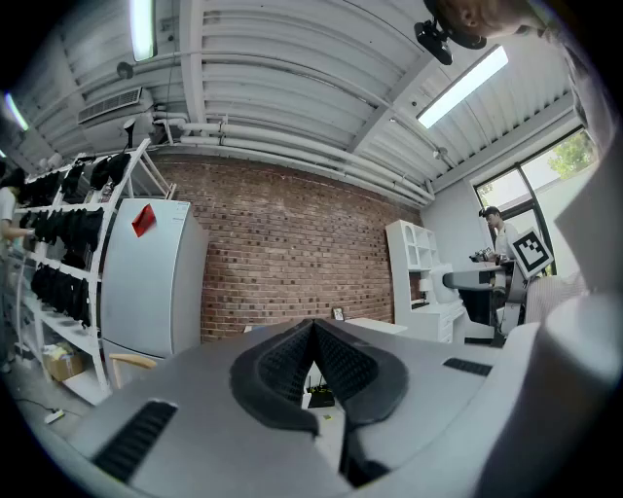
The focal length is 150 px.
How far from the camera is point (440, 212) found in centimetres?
213.6

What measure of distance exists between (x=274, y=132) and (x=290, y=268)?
1.374 metres

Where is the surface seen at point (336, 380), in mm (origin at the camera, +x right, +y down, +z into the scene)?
(16, 84, 74)

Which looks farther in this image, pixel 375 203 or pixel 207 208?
pixel 375 203

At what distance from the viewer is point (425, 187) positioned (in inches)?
90.42

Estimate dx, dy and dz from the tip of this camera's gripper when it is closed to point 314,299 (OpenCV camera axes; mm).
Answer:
(33, 442, 1304)

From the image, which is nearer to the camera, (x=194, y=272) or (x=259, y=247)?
(x=194, y=272)

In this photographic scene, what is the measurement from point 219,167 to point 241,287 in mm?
1348

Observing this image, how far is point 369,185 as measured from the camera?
1940 mm

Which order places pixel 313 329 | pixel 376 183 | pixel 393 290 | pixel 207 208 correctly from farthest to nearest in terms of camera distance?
pixel 376 183 → pixel 393 290 → pixel 207 208 → pixel 313 329

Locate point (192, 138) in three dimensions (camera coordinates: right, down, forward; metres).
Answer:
(-1.248, -1.170, 1.072)

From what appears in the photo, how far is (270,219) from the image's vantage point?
145.5 cm

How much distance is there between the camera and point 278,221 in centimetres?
148.0

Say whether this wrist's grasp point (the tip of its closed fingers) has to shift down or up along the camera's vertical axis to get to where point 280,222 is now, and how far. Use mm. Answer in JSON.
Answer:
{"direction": "up", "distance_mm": 334}

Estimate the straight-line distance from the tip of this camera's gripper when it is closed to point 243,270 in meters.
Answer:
1.304

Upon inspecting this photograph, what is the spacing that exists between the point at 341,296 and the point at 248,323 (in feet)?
3.127

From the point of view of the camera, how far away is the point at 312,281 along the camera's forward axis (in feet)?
4.764

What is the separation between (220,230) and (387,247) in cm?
206.3

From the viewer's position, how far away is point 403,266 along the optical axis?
1611 mm

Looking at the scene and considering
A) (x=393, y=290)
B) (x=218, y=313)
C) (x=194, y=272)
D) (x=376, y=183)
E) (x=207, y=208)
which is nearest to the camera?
(x=194, y=272)

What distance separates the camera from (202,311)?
1.042 metres

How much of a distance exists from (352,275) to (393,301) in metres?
0.750

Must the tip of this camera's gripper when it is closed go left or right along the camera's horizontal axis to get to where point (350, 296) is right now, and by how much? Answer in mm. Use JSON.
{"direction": "right", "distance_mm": 437}

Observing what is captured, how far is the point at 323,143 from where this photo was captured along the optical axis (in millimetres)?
1708

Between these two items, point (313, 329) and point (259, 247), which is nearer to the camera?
point (313, 329)

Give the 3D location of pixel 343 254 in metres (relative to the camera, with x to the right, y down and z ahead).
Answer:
(0.368, 0.058, 1.649)

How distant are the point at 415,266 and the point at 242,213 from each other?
2.079 m
